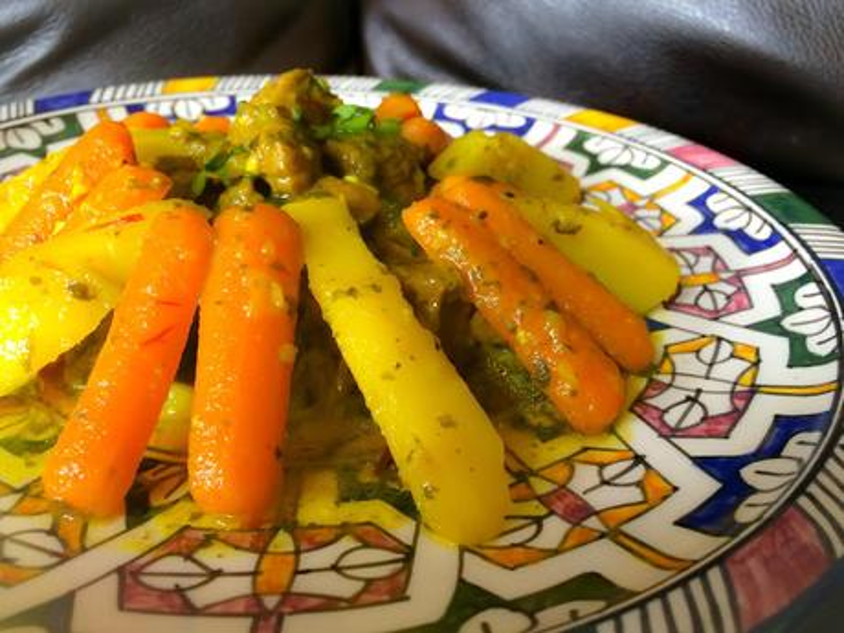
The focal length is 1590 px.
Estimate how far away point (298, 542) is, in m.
0.34
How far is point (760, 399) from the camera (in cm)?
38.5
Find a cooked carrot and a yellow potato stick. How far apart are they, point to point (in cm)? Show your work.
Cooked carrot: pixel (246, 364), depth ≈ 35.1 cm
Yellow potato stick: pixel (406, 378), depth ≈ 35.2 cm
Gap across the image ≈ 3.5 cm
Depth gap = 35.2 − 35.1 = 0.1 cm
Total distance = √(gap across the image² + depth gap²) = √(3.5² + 0.1²) = 3.5 cm
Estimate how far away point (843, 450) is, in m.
0.35
